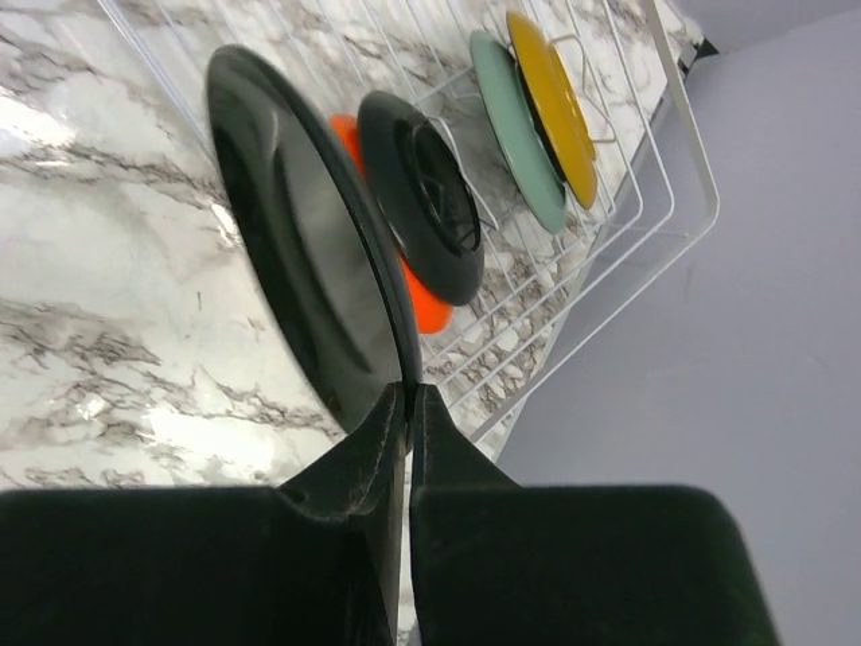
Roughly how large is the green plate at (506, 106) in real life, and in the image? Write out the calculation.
True span ≈ 14.1 cm
Edges: (479, 31), (557, 231)
Span in the image = √((557 − 479)² + (231 − 31)²) = 215 px
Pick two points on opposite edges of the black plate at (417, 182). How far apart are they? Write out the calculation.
True span ≈ 13.8 cm
Edges: (374, 92), (472, 297)
Span in the image = √((472 − 374)² + (297 − 92)²) = 227 px
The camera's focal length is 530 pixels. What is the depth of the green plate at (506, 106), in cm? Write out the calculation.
Distance from the camera = focal length × true span ÷ span in the image = 530 × 14.1 ÷ 215 = 34.8 cm
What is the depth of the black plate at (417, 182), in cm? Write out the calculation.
Distance from the camera = focal length × true span ÷ span in the image = 530 × 13.8 ÷ 227 = 32.2 cm
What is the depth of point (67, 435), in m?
0.334
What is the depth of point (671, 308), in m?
0.466
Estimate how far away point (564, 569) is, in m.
0.031
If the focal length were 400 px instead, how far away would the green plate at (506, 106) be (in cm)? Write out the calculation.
Distance from the camera = focal length × true span ÷ span in the image = 400 × 14.1 ÷ 215 = 26.2 cm
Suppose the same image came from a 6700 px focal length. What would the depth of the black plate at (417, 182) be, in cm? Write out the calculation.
Distance from the camera = focal length × true span ÷ span in the image = 6700 × 13.8 ÷ 227 = 407.3 cm
